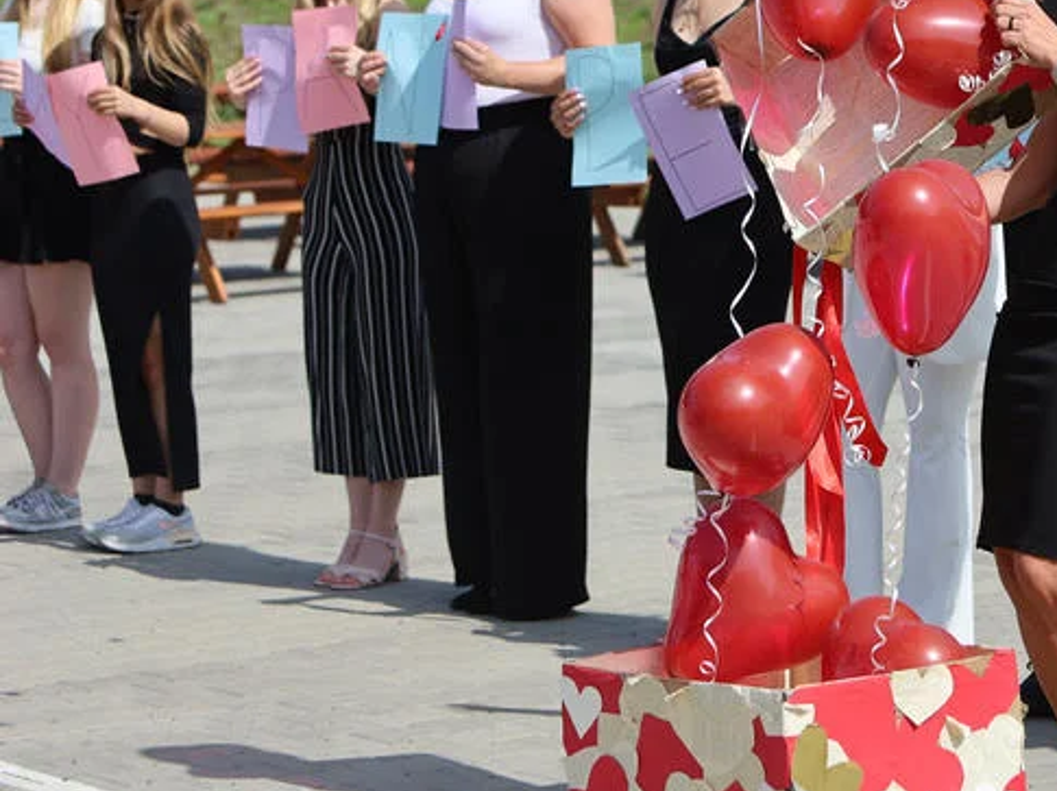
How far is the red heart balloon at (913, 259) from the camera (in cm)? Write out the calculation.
Edges: (923, 161), (923, 356)
Actual span ≈ 34.5 cm
Span in pixels = 356 − 161 = 195 px
Focal length ≈ 5540 px
Depth = focal length × actual span ÷ span in pixels = 5540 × 34.5 ÷ 195 = 980.2 cm
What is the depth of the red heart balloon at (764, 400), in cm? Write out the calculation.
Edges: (754, 329), (754, 498)
Actual span ≈ 30.0 cm
Span in pixels = 498 − 329 = 169 px
Depth = focal length × actual span ÷ span in pixels = 5540 × 30.0 ÷ 169 = 983.4 cm
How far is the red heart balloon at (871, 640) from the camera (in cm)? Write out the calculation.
Edges: (834, 622), (922, 622)
Actual span ≈ 16.2 cm
Span in pixels = 922 − 834 = 88 px
Depth = focal length × actual span ÷ span in pixels = 5540 × 16.2 ÷ 88 = 1019.9 cm
